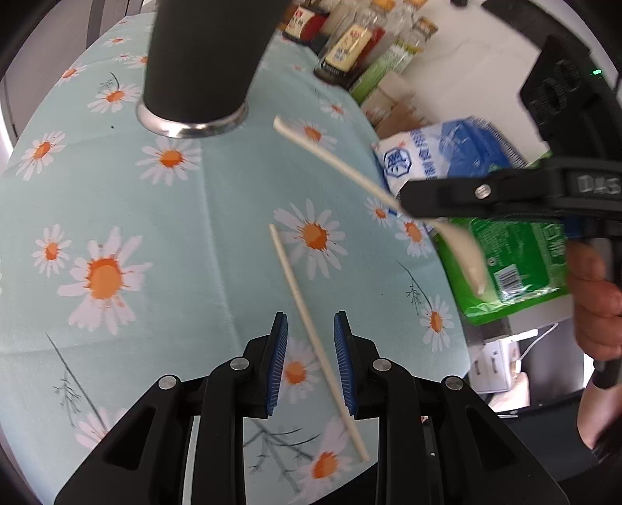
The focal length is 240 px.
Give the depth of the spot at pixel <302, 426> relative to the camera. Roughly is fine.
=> Roughly 5 inches.
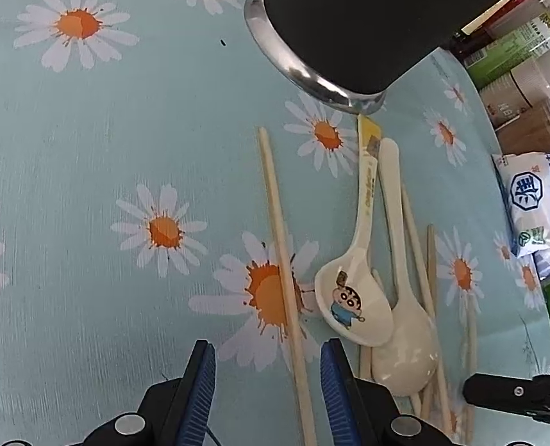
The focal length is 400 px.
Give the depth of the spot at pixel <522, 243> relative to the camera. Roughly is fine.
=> Roughly 13 inches.
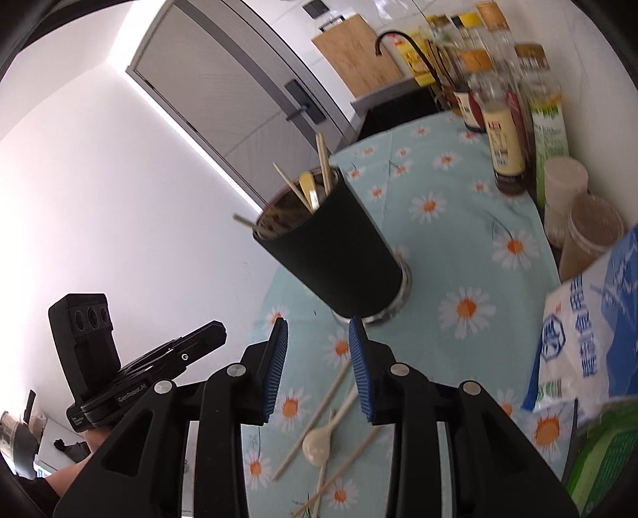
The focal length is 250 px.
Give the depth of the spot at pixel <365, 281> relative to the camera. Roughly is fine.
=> Roughly 10 inches.
